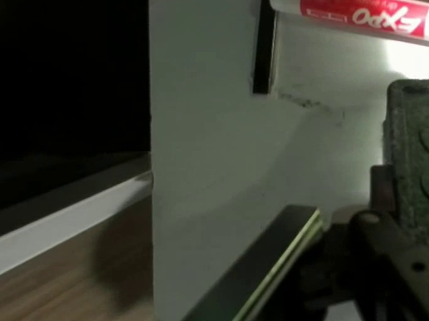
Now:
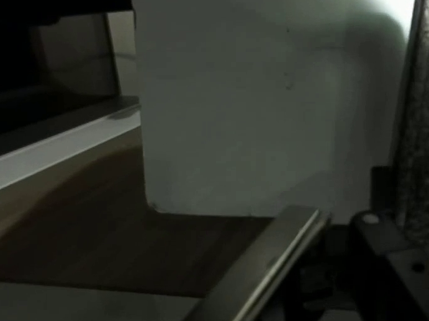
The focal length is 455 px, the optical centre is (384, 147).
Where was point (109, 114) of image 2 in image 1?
[137, 175]
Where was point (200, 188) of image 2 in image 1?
hidden
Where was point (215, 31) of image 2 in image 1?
[210, 193]
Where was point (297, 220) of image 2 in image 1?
on the gripper
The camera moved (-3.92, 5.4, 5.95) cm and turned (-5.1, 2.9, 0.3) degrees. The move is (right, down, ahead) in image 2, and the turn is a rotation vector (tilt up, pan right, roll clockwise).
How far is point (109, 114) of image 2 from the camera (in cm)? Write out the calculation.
In image 1: (137, 175)
Lens distortion: small
Without the rotation = (137, 175) rotated by (5.1, -2.9, -0.3) degrees = (107, 136)
Shift in y = 136 - 114 = 22 px
Pixels from centre = 136 - 147 = -11 px
Depth = (focal length * move down - pixels from centre * move ahead) / shift = (455 * 5.4 - (-11) * 5.95) / 22 = (2457 - (-65.45)) / 22 = 2522.45 / 22 = 114.7 cm
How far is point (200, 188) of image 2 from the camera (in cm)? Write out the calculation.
In image 1: hidden, so can't triangulate
Estimated depth ≈ 20.4 cm
